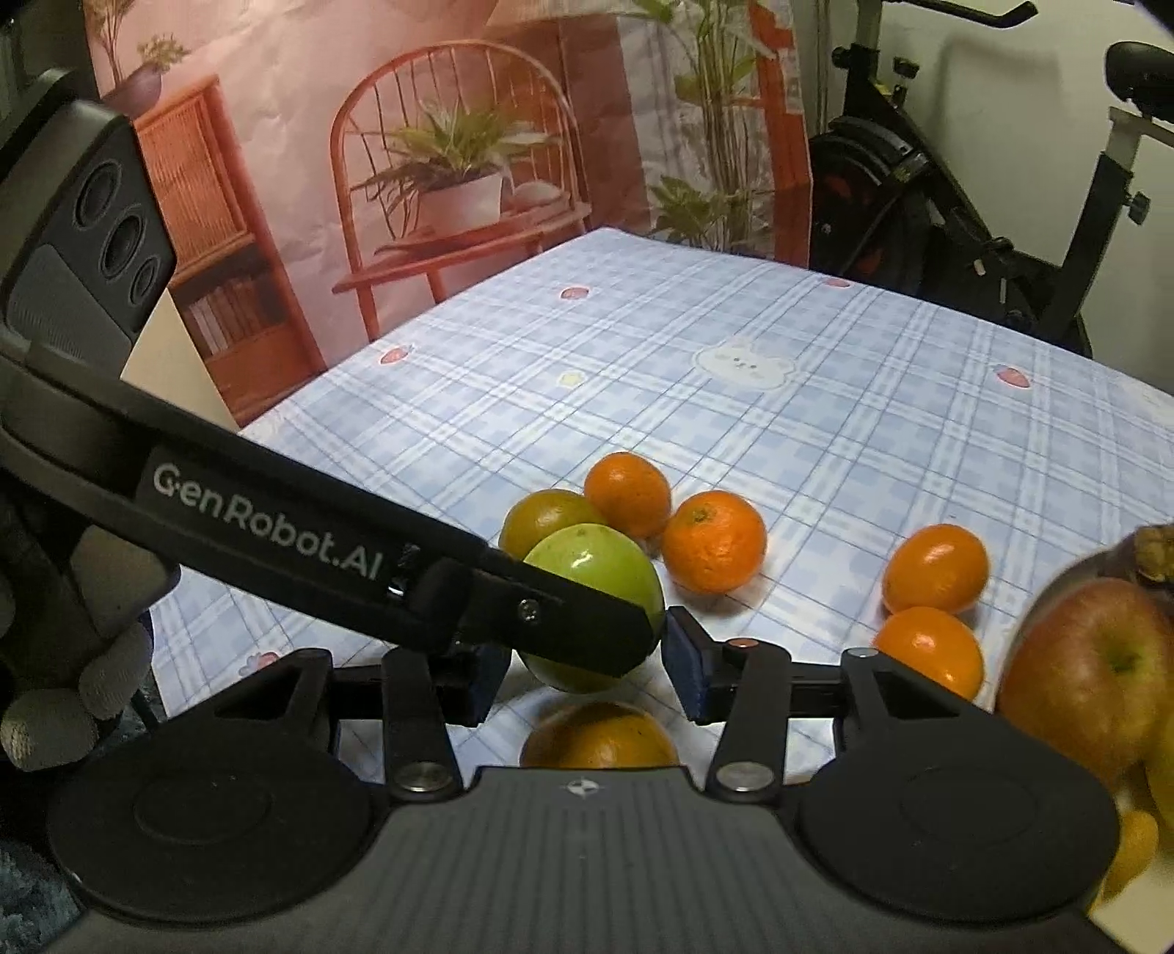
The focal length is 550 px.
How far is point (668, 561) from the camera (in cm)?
20.3
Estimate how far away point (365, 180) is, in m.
0.728
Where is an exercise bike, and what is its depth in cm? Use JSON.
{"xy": [894, 223], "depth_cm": 91.0}
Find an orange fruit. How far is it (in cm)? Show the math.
Position in the image: (715, 538)
Edge pixels: (698, 592), (731, 493)
Apparent size = √((731 − 698)² + (592 − 493)²) = 104 px
Actual size ≈ 3.8 cm
Distance = focal length × actual size ÷ apparent size = 550 × 3.8 ÷ 104 = 20.1 cm
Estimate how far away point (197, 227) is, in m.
0.640
